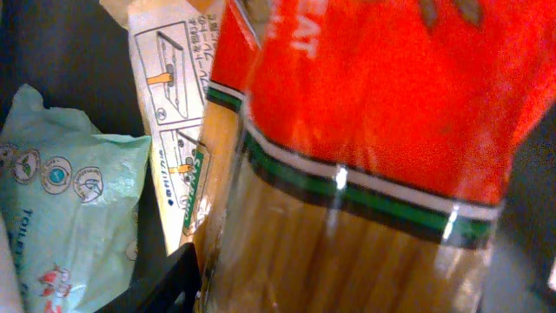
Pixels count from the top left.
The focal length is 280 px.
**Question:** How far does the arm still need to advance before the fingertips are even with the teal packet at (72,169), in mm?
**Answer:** 28

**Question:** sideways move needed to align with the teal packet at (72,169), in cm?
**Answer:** 8.3 to the left

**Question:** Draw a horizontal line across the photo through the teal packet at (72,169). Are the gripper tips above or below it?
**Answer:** below

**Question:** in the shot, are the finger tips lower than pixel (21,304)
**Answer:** no

